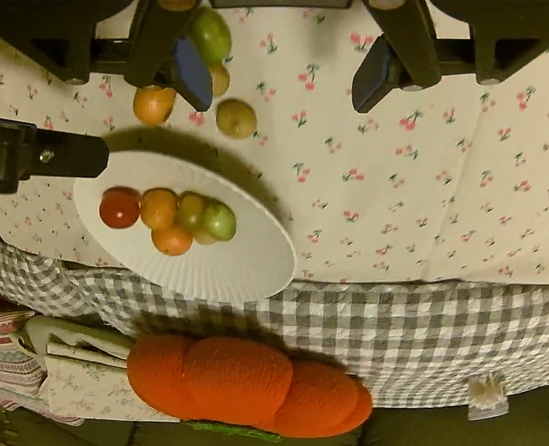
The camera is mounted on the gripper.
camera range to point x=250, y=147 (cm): 25.5
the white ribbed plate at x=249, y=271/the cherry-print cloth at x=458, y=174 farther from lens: white ribbed plate
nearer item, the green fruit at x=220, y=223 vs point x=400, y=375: green fruit at x=220, y=223
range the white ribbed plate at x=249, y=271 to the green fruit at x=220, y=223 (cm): 7.9
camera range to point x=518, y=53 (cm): 6.6
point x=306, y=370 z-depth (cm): 39.3
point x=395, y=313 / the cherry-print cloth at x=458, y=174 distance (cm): 17.9
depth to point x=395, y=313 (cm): 36.7
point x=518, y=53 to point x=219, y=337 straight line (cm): 40.1
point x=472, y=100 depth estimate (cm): 19.7
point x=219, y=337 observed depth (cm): 40.3
